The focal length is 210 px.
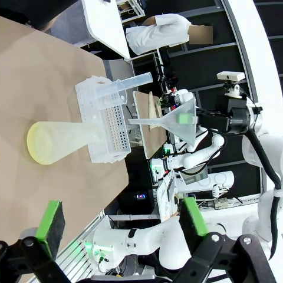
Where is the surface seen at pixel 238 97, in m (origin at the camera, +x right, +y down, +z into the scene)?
(0.227, -0.103, 0.456)

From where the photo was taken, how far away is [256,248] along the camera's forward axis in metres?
0.096

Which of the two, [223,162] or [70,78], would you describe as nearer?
[70,78]

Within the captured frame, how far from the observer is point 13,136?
390 mm

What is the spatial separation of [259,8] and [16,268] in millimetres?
5457

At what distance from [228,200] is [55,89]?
480.7cm

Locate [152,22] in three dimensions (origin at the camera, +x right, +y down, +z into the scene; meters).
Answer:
(0.151, -1.328, 2.124)

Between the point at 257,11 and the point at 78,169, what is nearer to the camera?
the point at 78,169

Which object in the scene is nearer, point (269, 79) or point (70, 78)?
point (70, 78)

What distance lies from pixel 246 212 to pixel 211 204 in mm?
911

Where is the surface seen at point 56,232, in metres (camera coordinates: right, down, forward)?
(-0.054, 0.059, 0.123)

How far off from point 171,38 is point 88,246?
2.180 metres

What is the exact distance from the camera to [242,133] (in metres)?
0.488

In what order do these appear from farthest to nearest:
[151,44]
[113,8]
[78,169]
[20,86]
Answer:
[151,44] → [113,8] → [78,169] → [20,86]

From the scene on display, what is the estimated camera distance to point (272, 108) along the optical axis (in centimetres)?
396.0

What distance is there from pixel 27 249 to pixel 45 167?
1.383ft

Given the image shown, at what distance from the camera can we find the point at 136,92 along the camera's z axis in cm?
184.0

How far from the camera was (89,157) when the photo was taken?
67.9 cm

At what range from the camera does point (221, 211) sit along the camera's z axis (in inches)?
174.87

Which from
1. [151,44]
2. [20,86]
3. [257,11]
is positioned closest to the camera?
[20,86]

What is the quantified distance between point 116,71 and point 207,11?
113.11 inches

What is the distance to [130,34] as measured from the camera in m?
2.247

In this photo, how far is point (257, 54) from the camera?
3.876m
